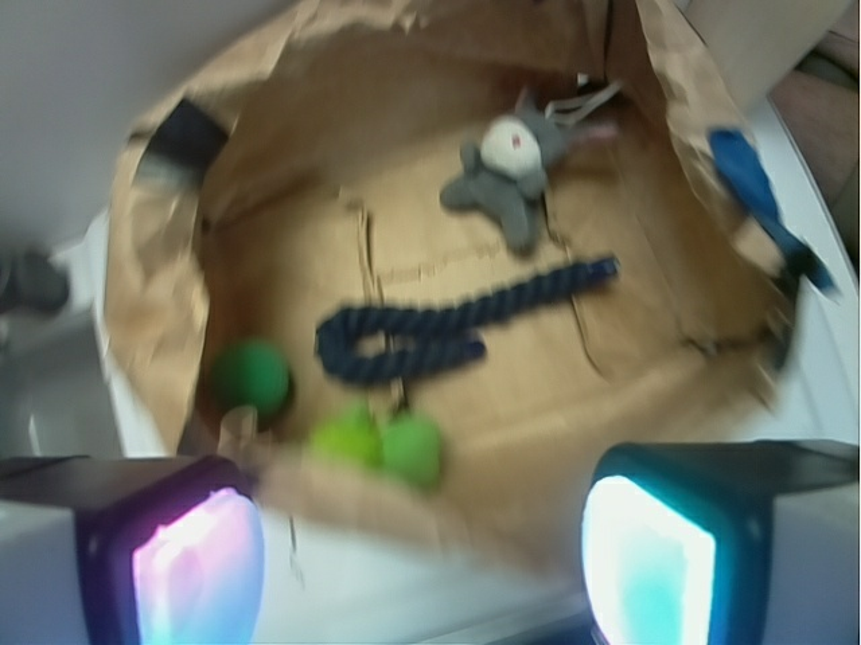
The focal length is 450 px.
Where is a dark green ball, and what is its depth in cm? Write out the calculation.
Location: (253, 378)
Endpoints: (242, 404), (268, 342)
Span in pixels = √((268 - 242)² + (404 - 342)²) = 67 px
Physical span ≈ 3.7 cm
Distance = focal length · physical span / span in pixels = 450 · 3.7 / 67 = 24.9 cm
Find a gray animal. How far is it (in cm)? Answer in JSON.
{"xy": [513, 172], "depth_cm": 21.4}
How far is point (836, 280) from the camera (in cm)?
23.8
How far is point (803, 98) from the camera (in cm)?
36.1
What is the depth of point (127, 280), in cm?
15.9
